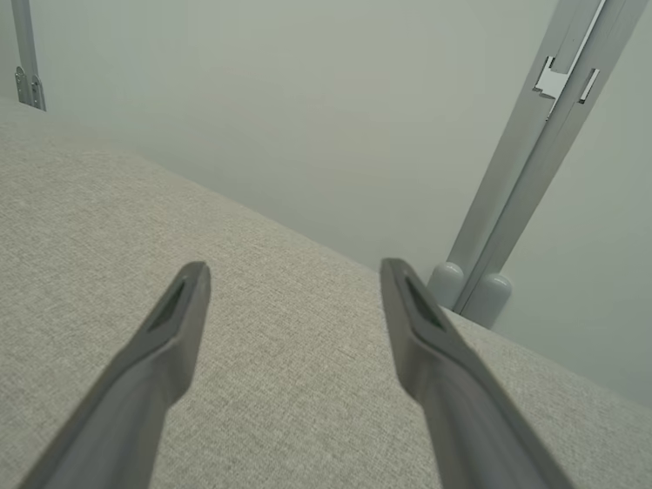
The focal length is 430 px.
Query: Under 85 centimeters from the camera, the surface at [584, 204]? Answer in JSON.
Result: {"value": true}
Query: I'm trying to figure out if the surface at [80, 310] or the surface at [411, 63] is closer to the camera. Which? Answer in JSON.
Result: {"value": "surface at [80, 310]"}
Query: The surface at [1, 64] nearer to the lens than the surface at [466, 134]? Answer in JSON.
Result: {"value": false}
Query: Report the depth value at the surface at [301, 69]. (Unit: cm) Answer in JSON.
Result: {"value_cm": 56.9}
Query: please estimate depth for the surface at [187, 38]
(Unit: cm) Answer in JSON.
Result: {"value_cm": 63.9}
